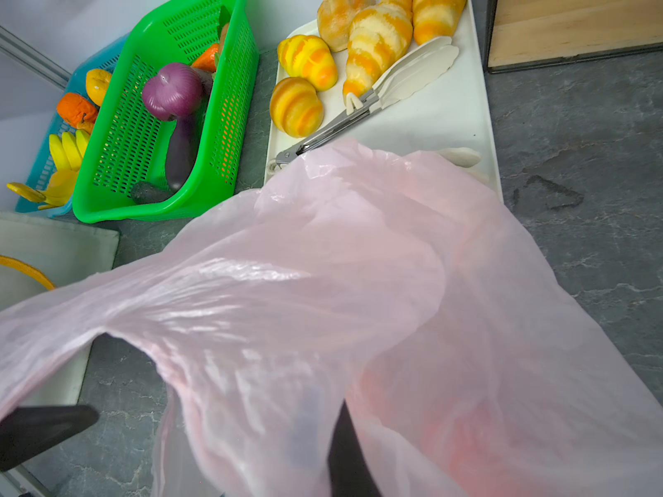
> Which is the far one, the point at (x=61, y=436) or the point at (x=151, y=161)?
point at (x=151, y=161)
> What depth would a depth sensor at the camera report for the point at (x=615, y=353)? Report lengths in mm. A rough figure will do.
200
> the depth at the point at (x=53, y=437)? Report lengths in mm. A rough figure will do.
167
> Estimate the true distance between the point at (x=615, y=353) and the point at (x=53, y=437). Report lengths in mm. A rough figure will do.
367
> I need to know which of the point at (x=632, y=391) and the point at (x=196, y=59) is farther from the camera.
point at (x=196, y=59)
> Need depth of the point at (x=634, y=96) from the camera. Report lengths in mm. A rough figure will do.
239
